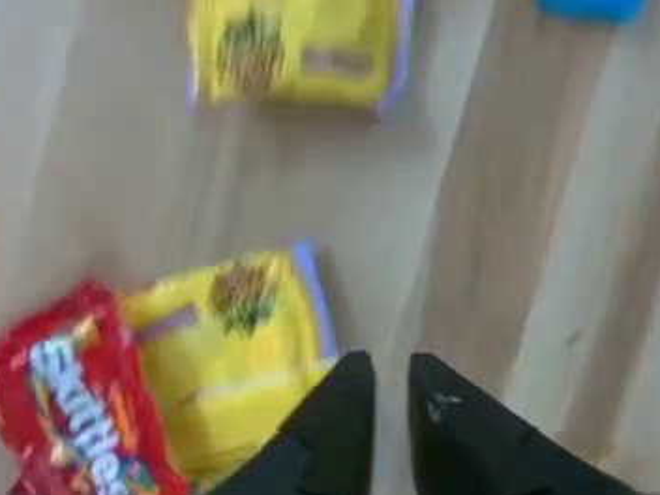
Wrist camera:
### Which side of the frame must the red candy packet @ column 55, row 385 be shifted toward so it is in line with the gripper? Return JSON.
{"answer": "right"}

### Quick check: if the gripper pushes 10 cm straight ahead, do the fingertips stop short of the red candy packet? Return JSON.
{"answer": false}

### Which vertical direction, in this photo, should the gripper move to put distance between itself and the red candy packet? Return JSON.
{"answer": "up"}

